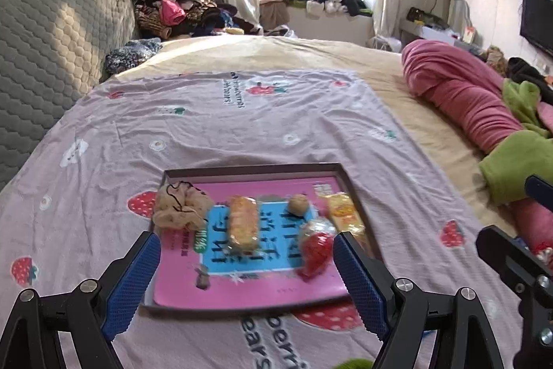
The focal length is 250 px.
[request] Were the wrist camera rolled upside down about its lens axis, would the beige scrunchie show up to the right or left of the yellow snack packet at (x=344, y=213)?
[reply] Right.
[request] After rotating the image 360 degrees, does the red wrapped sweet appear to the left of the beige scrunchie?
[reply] No.
